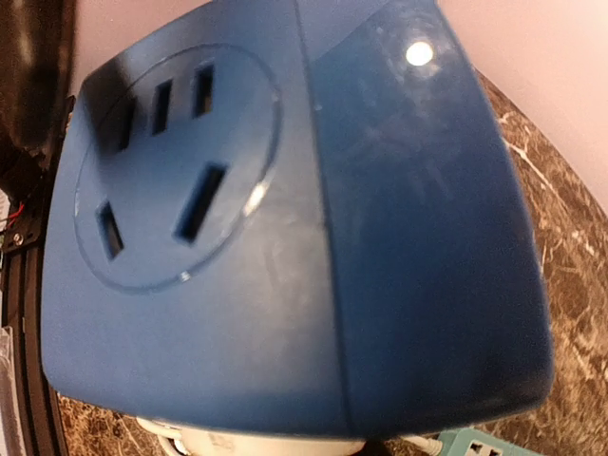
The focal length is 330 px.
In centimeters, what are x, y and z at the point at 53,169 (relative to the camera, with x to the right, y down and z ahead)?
(-33.6, -8.2, 36.3)

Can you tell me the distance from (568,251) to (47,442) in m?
0.594

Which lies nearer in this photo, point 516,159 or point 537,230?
point 537,230

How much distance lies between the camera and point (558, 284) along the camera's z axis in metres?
0.274

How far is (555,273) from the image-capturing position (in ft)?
0.921

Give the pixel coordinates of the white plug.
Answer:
(249, 445)

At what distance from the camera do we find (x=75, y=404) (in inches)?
8.74

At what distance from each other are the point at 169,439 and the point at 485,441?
246 millimetres

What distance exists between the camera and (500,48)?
1.426ft

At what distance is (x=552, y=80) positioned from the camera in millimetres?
363

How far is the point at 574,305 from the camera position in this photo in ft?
0.852

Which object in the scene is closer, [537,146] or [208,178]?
[208,178]

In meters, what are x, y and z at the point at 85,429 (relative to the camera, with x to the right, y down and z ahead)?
(-0.188, 0.180, 0.211)

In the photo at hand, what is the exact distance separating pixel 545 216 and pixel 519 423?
244 mm

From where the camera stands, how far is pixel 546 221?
12.38 inches

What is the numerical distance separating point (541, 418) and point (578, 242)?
0.220 m

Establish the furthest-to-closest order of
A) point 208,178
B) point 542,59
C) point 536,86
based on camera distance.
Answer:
point 536,86 → point 542,59 → point 208,178

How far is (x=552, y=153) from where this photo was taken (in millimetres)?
373
